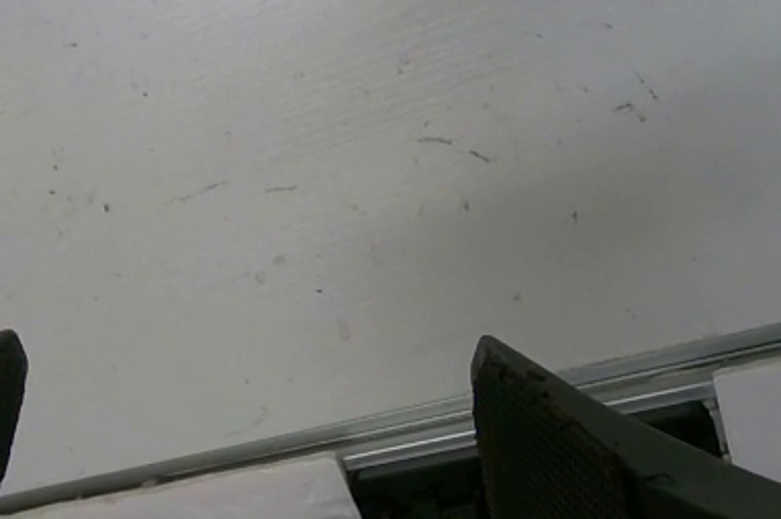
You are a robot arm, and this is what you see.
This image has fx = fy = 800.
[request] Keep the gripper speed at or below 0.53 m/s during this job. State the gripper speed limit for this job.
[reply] 0.53 m/s
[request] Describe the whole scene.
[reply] A pale, scuffed flat surface fills most of the view, dotted with small dark marks. A silvery metal rail runs along its lower edge, with white panels and a dark gap below it. Two dark gripper fingers reach in from the left edge and the lower right.
[request] What's the spacing between the jaw tips and the metal rail at (653, 372)? Tell me briefly.
[reply] I'd put it at 13.0 in.
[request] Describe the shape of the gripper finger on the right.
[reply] It is wedge-shaped, narrowing to a blunt tip at the top.
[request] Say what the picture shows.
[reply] The picture shows two dark gripper fingers over a marked, whitish surface edged by a metal rail.
